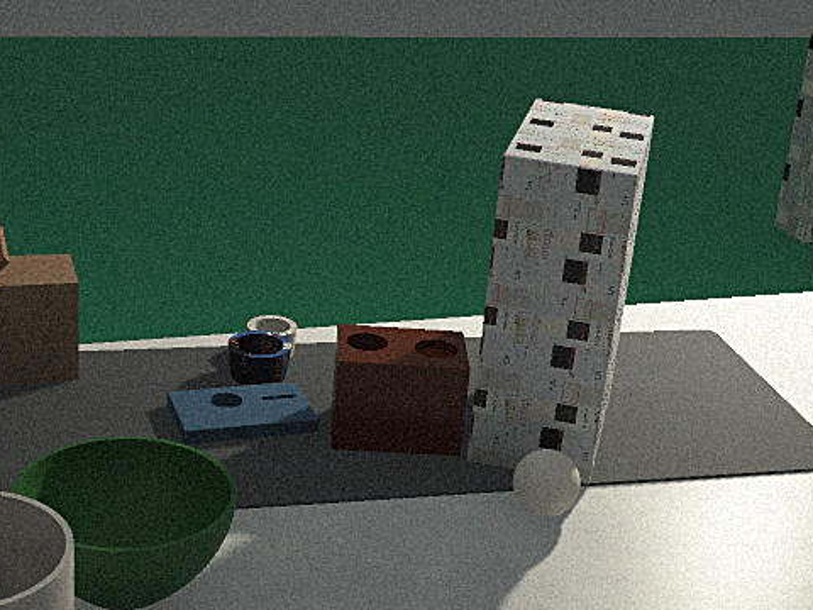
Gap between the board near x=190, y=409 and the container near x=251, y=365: 0.4 inches
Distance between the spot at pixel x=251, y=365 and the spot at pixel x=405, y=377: 5.0 inches
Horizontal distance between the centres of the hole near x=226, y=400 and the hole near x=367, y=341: 3.4 inches
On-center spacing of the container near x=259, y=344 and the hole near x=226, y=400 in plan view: 2.3 inches
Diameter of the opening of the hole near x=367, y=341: 1.0 inches
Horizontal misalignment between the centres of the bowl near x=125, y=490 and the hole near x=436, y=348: 9.5 inches
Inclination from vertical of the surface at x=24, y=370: 0°
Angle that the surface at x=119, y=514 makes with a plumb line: 38°
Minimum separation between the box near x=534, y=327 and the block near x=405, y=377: 0.2 inches
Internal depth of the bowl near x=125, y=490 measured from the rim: 2.0 inches
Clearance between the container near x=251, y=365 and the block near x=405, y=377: 1.7 inches
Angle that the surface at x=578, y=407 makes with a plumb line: 0°
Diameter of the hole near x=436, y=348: 1.1 inches
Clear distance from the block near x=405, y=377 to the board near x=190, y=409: 0.3 inches
